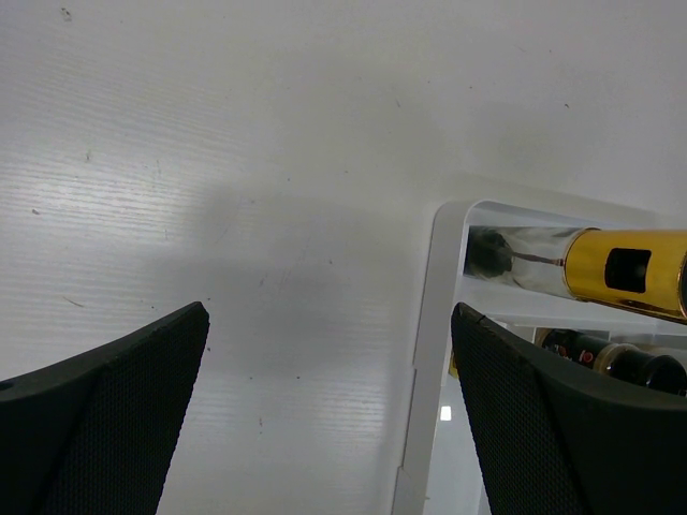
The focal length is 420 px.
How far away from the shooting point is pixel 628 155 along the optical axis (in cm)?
38.5

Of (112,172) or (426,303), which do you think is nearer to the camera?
(112,172)

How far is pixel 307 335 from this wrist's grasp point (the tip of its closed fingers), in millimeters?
160

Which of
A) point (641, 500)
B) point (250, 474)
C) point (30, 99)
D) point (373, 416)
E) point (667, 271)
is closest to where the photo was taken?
point (641, 500)

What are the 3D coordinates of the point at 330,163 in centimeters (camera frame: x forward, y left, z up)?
(29.8, 0.9, 6.9)

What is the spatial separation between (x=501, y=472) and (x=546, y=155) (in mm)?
322

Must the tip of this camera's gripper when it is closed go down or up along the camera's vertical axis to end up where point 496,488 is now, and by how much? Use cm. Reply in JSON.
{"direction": "down", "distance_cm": 4.0}

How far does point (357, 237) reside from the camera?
30.9 cm

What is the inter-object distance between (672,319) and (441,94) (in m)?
0.22

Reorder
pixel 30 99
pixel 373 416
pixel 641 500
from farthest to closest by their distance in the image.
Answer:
pixel 373 416
pixel 30 99
pixel 641 500

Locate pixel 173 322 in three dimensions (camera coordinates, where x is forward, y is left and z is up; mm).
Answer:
(121, 49, -17)

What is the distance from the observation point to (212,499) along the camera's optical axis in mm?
293

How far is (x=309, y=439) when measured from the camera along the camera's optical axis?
0.31 metres

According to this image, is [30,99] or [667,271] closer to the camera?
[667,271]

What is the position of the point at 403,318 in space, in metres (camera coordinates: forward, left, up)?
(0.327, -0.046, -0.044)

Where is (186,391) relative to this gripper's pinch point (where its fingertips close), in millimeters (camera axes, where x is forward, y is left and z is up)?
(-20, 42, -23)

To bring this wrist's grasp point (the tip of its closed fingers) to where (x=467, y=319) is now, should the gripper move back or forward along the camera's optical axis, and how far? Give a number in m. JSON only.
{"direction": "back", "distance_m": 0.023}

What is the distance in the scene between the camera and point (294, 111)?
286 millimetres

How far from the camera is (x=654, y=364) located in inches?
10.61

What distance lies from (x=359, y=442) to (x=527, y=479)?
0.851ft

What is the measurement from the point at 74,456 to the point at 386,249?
10.16 inches

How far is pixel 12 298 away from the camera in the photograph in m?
0.24

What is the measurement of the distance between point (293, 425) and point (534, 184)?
0.27 m

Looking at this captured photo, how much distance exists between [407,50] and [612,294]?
0.713 feet

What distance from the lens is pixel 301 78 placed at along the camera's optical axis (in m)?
0.29

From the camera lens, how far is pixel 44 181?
0.801ft

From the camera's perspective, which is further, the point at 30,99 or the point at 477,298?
the point at 477,298
